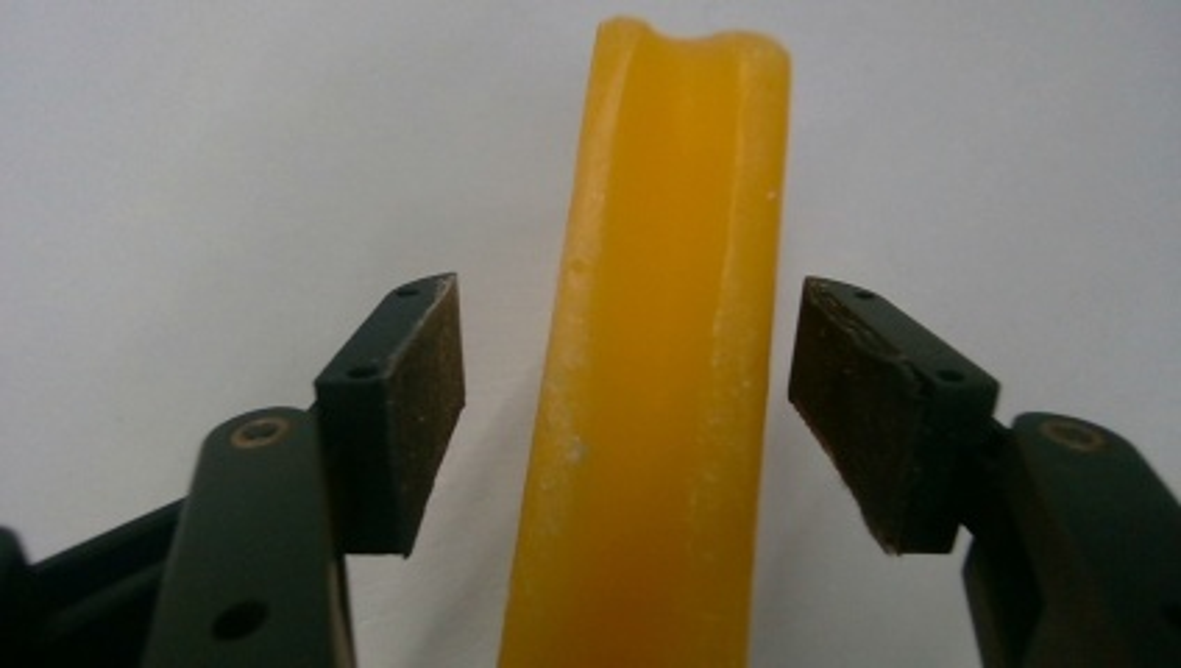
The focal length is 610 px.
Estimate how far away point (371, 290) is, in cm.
15.4
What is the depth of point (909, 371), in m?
0.08
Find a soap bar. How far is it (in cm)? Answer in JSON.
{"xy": [633, 563], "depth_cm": 7.6}
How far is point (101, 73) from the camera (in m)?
0.17
